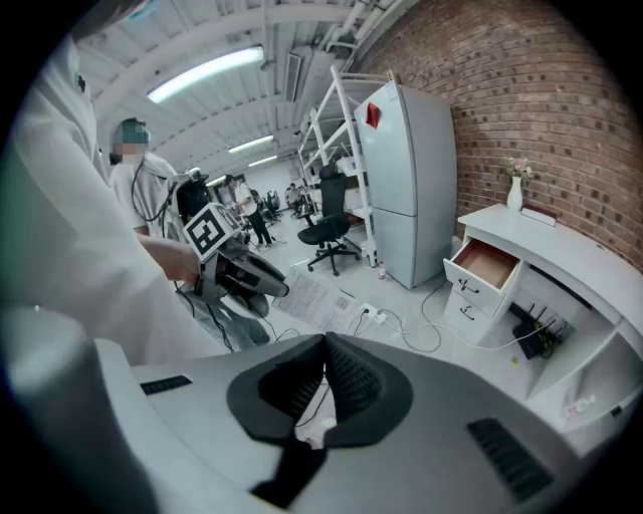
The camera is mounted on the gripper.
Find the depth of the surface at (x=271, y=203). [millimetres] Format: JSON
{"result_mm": 5046}
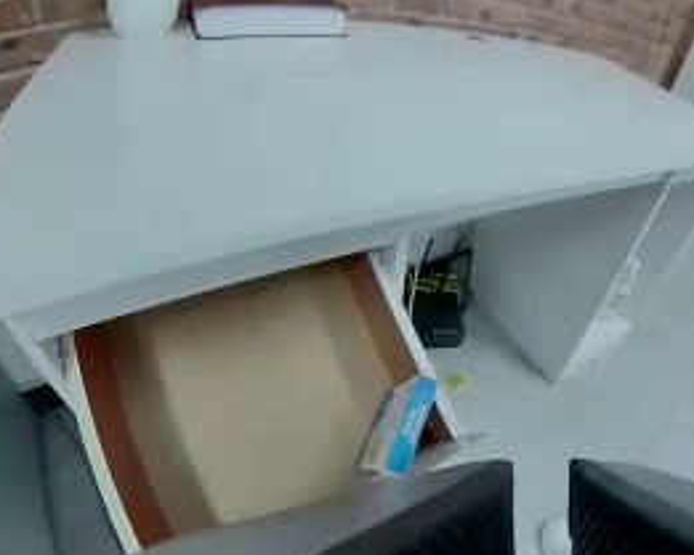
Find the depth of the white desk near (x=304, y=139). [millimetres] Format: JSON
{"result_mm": 398}
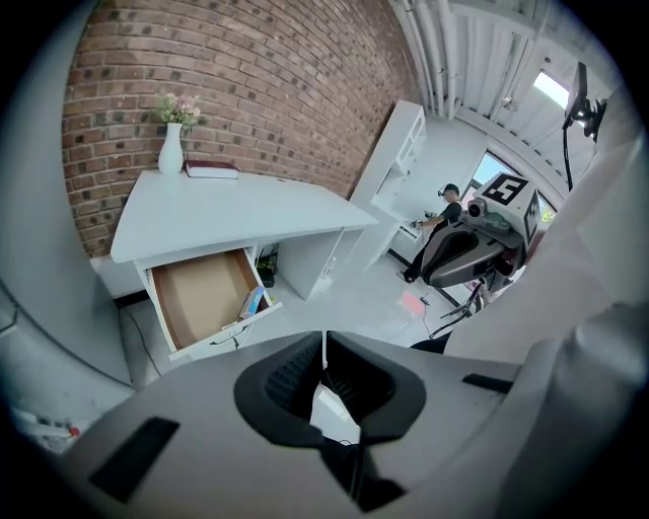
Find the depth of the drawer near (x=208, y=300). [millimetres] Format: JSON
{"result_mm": 441}
